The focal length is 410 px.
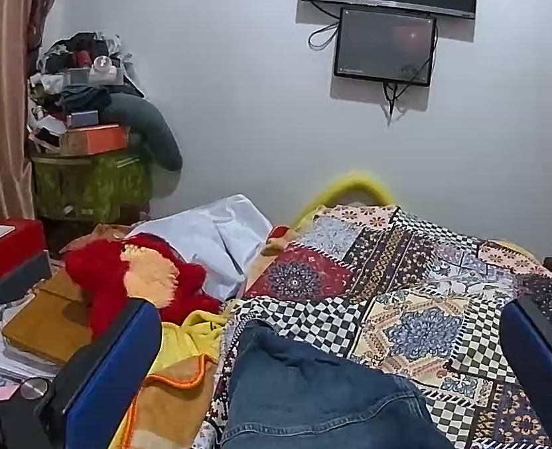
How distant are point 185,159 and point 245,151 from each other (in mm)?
314

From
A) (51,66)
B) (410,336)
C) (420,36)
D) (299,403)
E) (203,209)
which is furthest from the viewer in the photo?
(51,66)

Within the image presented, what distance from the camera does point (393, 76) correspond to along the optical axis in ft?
4.999

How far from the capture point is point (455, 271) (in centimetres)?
86.9

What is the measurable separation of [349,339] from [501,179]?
1355 mm

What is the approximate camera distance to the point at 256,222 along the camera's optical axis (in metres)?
1.198

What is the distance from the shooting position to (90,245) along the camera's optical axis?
76.5 cm

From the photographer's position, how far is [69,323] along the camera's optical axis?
0.729 metres

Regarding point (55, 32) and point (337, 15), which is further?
point (55, 32)

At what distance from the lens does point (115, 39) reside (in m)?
1.779

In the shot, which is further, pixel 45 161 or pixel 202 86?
pixel 202 86

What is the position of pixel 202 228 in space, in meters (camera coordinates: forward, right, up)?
(1.151, -0.211, -0.012)

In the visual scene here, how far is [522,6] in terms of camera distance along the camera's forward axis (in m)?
1.333

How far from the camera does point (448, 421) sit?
453 millimetres

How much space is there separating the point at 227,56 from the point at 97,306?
140.1 cm

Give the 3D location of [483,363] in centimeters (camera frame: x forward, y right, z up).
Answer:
(54.0, 30.8, -22.1)

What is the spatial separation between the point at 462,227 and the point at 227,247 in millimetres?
1159
